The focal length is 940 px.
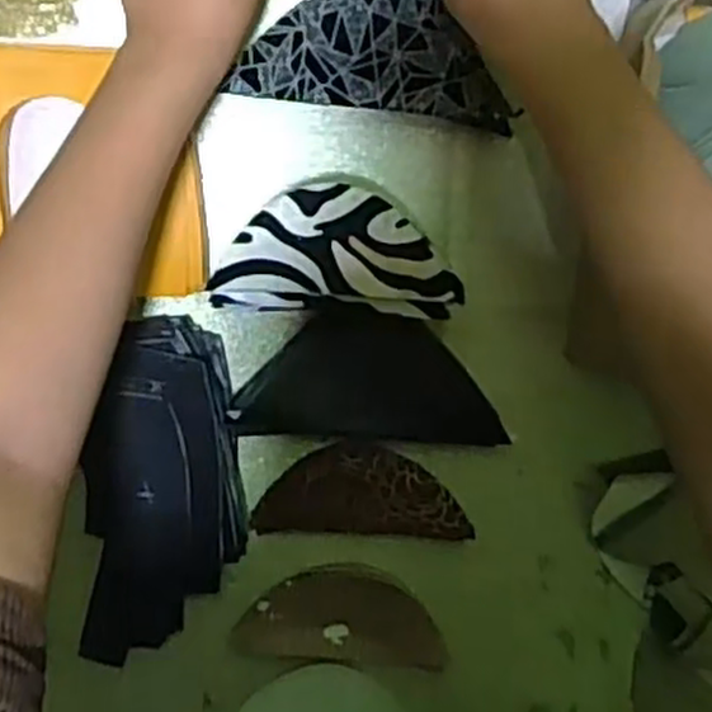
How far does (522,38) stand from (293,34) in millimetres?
141

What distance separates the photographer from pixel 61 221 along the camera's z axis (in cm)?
37.2

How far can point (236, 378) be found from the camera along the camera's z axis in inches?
20.88

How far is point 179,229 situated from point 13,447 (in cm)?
18.6

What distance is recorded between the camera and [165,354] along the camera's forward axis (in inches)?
19.36

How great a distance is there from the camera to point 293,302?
1.512 feet

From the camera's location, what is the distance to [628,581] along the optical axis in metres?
0.552

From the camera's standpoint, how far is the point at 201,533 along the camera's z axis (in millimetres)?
510

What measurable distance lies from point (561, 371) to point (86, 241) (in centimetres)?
28.4

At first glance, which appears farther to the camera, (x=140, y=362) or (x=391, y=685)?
(x=391, y=685)

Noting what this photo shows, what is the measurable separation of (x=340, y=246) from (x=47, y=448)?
168 millimetres

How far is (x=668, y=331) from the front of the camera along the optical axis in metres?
0.356

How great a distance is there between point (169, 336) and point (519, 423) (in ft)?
0.671

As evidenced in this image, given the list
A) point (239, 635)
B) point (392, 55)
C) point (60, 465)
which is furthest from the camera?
point (239, 635)

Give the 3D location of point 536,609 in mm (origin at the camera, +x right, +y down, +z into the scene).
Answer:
(104, 147, 553)

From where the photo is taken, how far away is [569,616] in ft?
1.809

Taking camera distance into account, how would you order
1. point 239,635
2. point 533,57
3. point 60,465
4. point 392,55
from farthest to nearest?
1. point 239,635
2. point 392,55
3. point 533,57
4. point 60,465

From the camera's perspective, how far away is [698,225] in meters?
0.359

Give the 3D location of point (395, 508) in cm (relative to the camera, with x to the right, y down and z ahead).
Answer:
(2.2, 8.4, 52.5)

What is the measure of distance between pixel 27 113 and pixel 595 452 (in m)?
0.365

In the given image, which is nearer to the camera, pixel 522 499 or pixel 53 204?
pixel 53 204

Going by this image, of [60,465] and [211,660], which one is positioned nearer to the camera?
[60,465]

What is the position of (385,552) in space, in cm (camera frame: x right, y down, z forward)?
(1.7, 11.4, 55.2)
